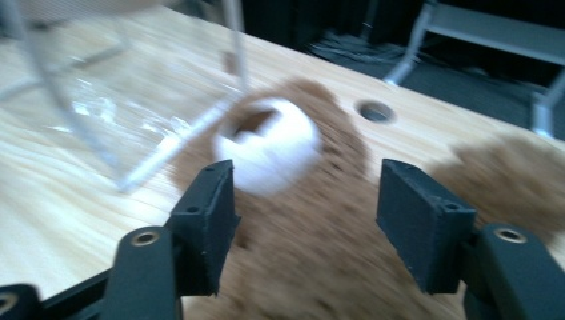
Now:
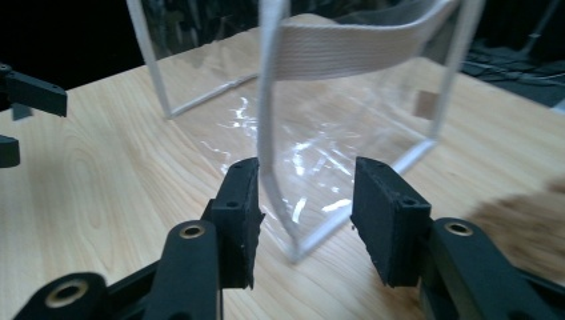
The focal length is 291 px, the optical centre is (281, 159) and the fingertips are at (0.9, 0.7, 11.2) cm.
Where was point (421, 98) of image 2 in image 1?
[225, 57]
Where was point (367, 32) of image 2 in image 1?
out of view
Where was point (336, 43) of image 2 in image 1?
out of view
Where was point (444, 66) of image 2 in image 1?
[230, 28]
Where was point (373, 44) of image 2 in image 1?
out of view
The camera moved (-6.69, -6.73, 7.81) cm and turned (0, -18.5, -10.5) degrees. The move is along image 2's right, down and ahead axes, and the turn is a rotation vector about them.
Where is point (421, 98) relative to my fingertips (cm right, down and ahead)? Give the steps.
Match in image 1: (225, 57)
Lens distortion: small
With the camera's turn undone = (225, 57) rotated by (0, 18.5, 10.5) degrees = (339, 57)
Shift in x = 339 − 421 = -82 px
Pixels from centre = 339 − 281 = 58 px
Depth = (focal length × move right − pixels from centre × move ahead) ÷ shift = (291 × (-6.69) − 58 × 7.81) ÷ (-82) = (-1946.79 − 452.98) ÷ (-82) = -2399.77 ÷ (-82) = 29.3 cm
Right of the camera ≈ 14.2 cm
Down from the camera ≈ -6.3 cm
Offset = (right, down, depth) − fingertips = (14.2, -6.3, 29.3) − (0.9, 0.7, 11.2) = (13.3, -7.0, 18.1) cm
Between the fingers? no
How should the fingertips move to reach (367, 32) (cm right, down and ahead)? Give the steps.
Match in image 1: out of view, so can't triangulate
Estimated depth ≈ 12.4 cm
Right of the camera = (x − centre x) × depth ÷ focal length = (367 − 281) × 12.4 ÷ 291 = 3.7 cm
Down from the camera = (y − centre y) × depth ÷ focal length = (32 − 159) × 12.4 ÷ 291 = -5.4 cm
Offset = (right, down, depth) − fingertips = (3.7, -5.4, 12.4) − (0.9, 0.7, 11.2) = (2.8, -6.1, 1.2) cm
Between the fingers? no
